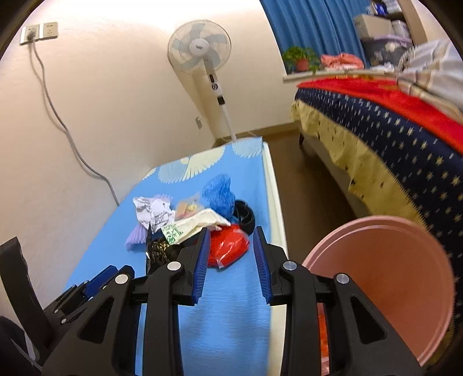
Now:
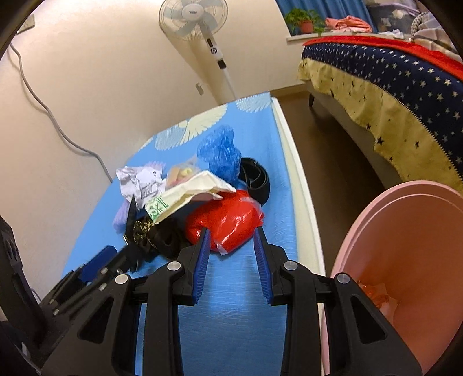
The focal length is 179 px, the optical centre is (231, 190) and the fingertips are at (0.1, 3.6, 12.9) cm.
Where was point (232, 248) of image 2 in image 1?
[228, 263]
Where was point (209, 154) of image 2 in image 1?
[211, 196]
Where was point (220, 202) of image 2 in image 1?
[219, 232]
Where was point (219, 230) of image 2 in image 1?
[218, 251]
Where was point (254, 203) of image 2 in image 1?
[243, 234]
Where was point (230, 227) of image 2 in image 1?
[226, 249]
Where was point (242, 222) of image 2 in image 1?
[234, 246]
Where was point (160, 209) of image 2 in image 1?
[174, 234]
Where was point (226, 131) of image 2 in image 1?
[225, 179]
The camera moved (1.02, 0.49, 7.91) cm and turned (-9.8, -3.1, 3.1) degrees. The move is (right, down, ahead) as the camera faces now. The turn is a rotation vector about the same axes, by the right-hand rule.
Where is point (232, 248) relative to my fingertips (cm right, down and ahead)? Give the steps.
Same point in image 1: (228, 263)
Lens distortion: too large to triangulate
Depth ~ 15.7 cm
Right of the camera ~ 0.1 cm
Down from the camera ~ 5.4 cm
Offset = (right, down, depth) - fingertips = (0.1, 5.4, 15.7) - (0.1, 3.6, 12.9) = (0.0, 1.8, 2.8) cm
Between the fingers? no
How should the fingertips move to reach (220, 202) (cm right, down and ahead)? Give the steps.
Same point in image 1: (219, 232)
Lens distortion: too large to triangulate
Depth ~ 17.6 cm
Right of the camera = (x - centre x) * depth / focal length = (220 - 231) * 17.6 / 179 = -1.1 cm
Down from the camera = (y - centre y) * depth / focal length = (202 - 190) * 17.6 / 179 = 1.2 cm
Offset = (right, down, depth) - fingertips = (-1.1, 1.2, 17.6) - (0.1, 3.6, 12.9) = (-1.2, -2.4, 4.7) cm
Between the fingers? no
